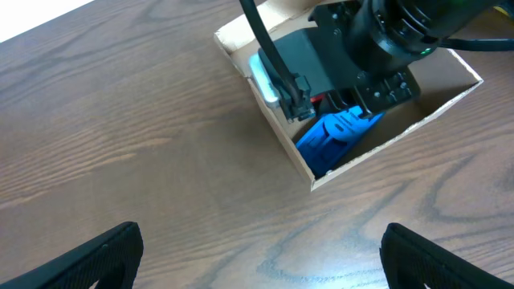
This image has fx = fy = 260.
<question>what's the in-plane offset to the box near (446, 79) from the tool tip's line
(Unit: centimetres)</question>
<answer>Move 20.3 centimetres to the right and 1.4 centimetres up.</answer>
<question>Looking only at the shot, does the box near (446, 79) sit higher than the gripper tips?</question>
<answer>Yes.</answer>
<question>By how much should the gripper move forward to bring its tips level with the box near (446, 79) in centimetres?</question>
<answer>Roughly 21.0 centimetres ahead of the tips.</answer>
